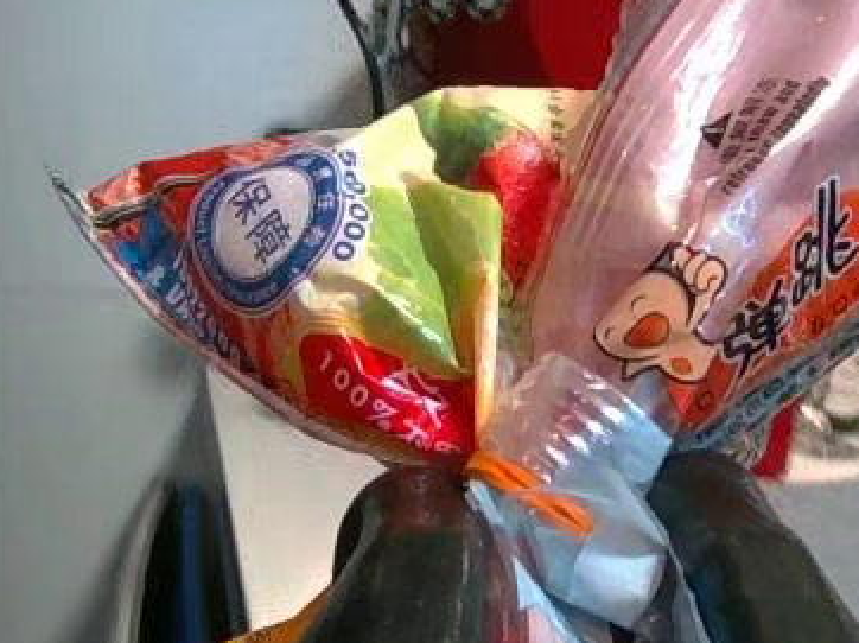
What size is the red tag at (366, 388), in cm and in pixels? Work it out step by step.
Physical span: about 1.8 cm
Endpoints: (302, 365), (470, 426)
Span in the image = sqrt((470 - 302)^2 + (426 - 365)^2) = 179 px
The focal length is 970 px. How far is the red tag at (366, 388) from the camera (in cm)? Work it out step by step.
Distance from the camera = focal length * physical span / span in the image = 970 * 1.8 / 179 = 9.8 cm
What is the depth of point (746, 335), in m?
0.088
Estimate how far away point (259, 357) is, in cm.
9.6
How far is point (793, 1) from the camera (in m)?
0.087
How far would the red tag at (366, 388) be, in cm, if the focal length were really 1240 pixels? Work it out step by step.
Distance from the camera = focal length * physical span / span in the image = 1240 * 1.8 / 179 = 12.5 cm
